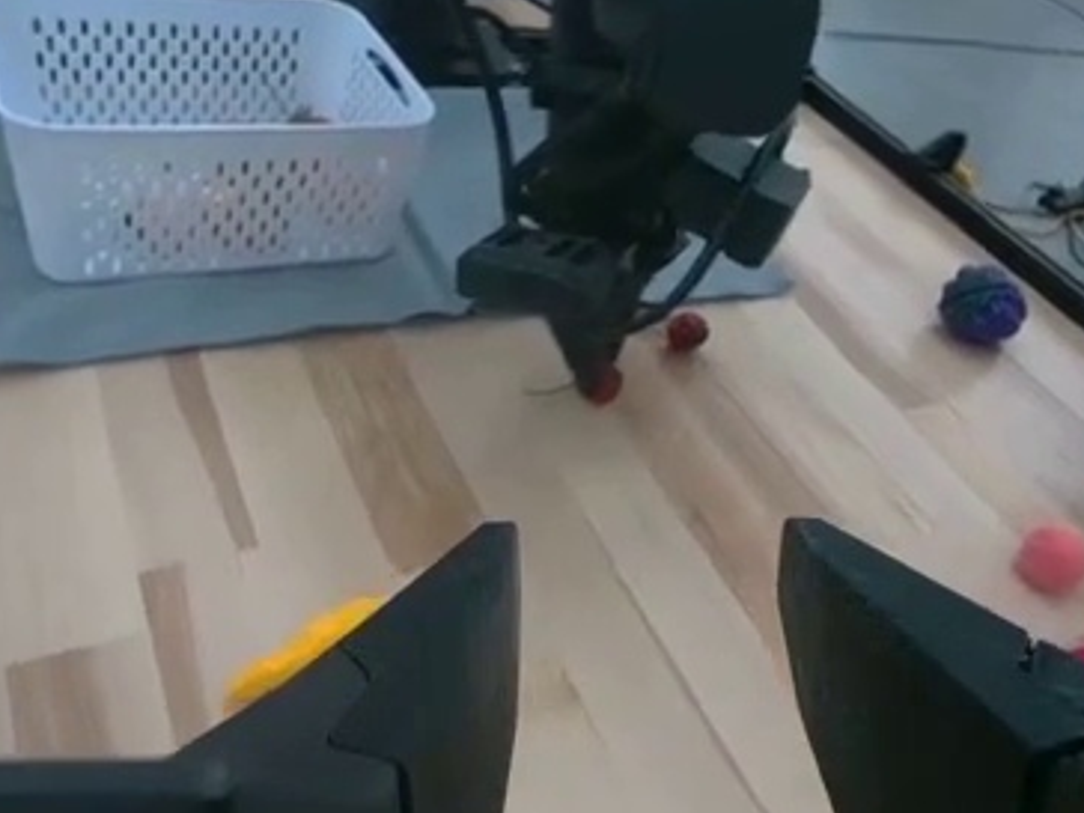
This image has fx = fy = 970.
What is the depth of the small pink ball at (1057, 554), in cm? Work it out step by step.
True size ≈ 3.5 cm
Endpoints: (1035, 589), (1076, 527)
Size in pixels = √((1076 - 1035)² + (589 - 527)²) = 74 px
Distance = focal length · true size / size in pixels = 970 · 3.5 / 74 = 45.9 cm
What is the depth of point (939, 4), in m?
4.749
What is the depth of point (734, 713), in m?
0.360
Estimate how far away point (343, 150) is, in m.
0.447
